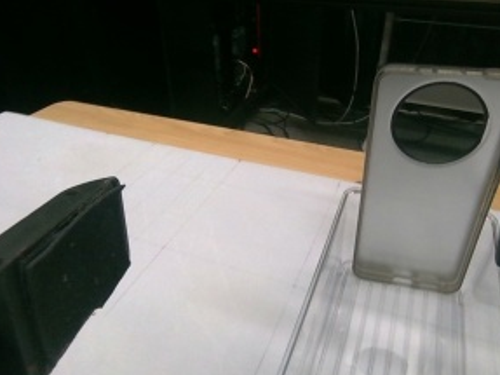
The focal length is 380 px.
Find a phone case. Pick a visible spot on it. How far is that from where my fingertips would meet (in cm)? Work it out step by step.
Where the fingertips would meet: at (309, 201), depth ≈ 11.2 cm
Phone case: at (427, 196), depth ≈ 24.7 cm
Forward = object depth - fingertip depth = 24.7 - 11.2 = 13.5 cm
Right of the fingertips ≈ 8.8 cm
Down from the fingertips ≈ 0.5 cm
Total distance = √(forward² + right² + down²) = √(13.5² + 8.8² + 0.5²) = 16.1 cm
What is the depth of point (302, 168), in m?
0.459
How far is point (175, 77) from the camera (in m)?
1.577
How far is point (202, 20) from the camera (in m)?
1.536
